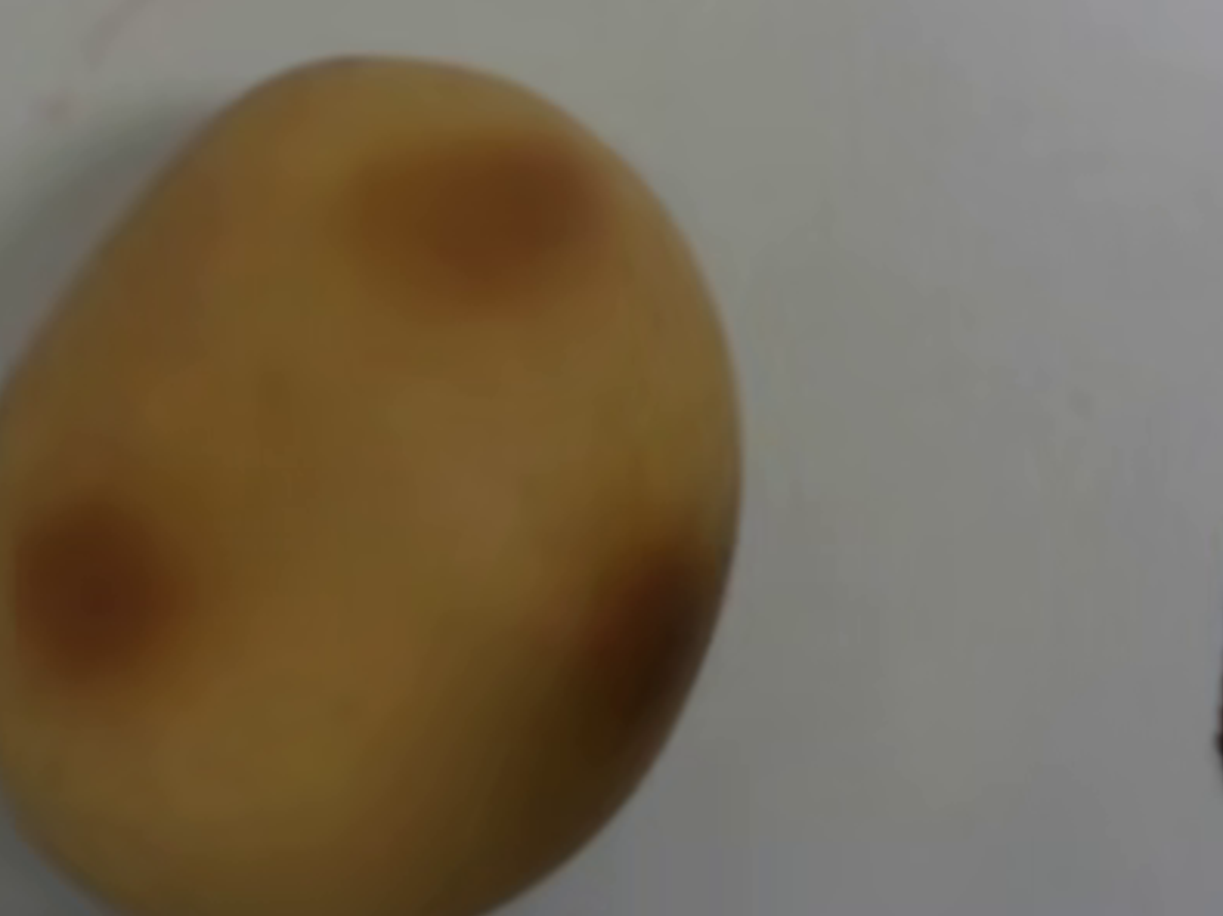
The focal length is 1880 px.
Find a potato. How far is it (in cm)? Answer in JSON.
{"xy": [354, 499], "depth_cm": 12.6}
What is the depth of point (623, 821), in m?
0.188
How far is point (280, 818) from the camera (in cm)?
12.9
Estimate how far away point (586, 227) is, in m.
0.136
